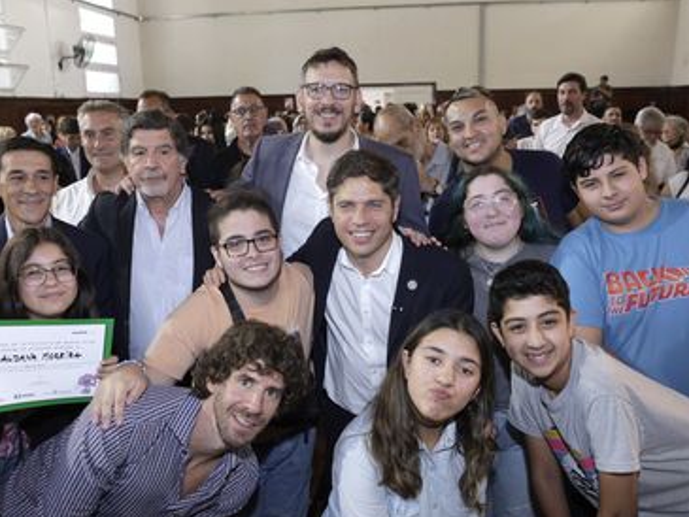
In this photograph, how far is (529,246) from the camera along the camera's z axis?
243 cm

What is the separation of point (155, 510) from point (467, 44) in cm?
1637

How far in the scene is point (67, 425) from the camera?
1.94 metres

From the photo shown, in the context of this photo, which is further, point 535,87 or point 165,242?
point 535,87

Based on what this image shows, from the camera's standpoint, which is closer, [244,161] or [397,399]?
[397,399]

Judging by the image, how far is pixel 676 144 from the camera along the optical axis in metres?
7.10

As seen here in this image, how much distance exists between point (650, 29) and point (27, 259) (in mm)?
17817

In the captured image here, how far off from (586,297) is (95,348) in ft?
5.33

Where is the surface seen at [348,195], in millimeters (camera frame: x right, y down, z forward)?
(5, -228, 2113)

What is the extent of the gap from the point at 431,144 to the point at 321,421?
493cm

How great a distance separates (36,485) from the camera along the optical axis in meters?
1.76

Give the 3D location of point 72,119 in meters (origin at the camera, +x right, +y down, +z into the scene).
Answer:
(-3.24, -1.65, 6.61)

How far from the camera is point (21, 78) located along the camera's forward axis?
471 inches

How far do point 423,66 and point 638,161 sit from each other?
15.2 metres

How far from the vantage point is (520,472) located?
2.23 meters

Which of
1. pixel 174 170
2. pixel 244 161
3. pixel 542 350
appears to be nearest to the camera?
pixel 542 350

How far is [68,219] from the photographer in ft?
10.8

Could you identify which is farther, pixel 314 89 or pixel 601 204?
pixel 314 89

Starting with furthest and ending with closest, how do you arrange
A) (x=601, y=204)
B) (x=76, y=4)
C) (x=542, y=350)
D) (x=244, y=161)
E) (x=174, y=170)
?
(x=76, y=4), (x=244, y=161), (x=174, y=170), (x=601, y=204), (x=542, y=350)

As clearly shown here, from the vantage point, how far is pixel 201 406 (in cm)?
177

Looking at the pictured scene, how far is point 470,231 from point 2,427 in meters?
1.86

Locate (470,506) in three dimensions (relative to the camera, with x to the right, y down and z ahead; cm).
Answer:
(41, 82, 198)

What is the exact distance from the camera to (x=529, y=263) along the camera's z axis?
1.87 meters
